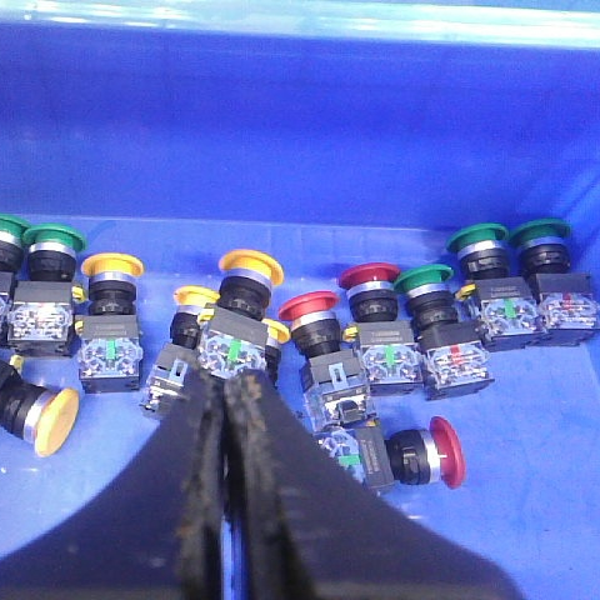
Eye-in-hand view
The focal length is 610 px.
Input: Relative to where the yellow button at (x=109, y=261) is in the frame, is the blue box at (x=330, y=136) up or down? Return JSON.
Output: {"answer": "up"}
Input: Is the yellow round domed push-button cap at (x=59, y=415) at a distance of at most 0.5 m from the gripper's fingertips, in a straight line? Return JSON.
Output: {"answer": true}
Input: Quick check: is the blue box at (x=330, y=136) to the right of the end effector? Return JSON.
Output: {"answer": true}
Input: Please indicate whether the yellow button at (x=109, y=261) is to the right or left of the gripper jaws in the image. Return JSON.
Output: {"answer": "left"}
